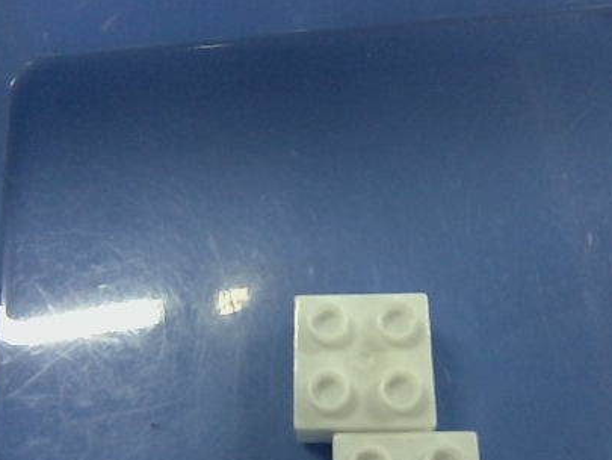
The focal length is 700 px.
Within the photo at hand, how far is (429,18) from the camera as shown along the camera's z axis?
22.3cm

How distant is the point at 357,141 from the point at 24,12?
0.342 feet

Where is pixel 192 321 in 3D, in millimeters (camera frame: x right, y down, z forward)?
(-30, 24, 183)

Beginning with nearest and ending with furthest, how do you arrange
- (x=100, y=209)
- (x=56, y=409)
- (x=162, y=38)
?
(x=56, y=409)
(x=100, y=209)
(x=162, y=38)

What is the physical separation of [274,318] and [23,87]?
4.26 inches

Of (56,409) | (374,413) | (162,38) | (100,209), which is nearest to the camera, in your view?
(374,413)

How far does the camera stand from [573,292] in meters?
0.18

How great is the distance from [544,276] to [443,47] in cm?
8.0

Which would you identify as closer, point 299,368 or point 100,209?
point 299,368

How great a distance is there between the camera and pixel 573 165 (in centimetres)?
19.9

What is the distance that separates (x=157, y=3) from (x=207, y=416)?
0.12 m

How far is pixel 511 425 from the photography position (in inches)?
6.60

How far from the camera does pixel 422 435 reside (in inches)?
5.81

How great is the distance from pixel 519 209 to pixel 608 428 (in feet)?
0.20

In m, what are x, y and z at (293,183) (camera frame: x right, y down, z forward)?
(-0.003, -0.013, 0.200)

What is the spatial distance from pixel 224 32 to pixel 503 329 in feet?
0.41

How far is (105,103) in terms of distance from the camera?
0.704ft

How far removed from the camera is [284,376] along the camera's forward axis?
0.577ft

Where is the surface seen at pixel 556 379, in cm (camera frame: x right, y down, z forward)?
(6.3, 3.7, 17.2)

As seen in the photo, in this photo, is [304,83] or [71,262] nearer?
[71,262]

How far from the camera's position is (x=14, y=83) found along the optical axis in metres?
0.22

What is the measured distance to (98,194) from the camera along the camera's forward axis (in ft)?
0.66

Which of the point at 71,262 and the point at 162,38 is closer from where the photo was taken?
the point at 71,262
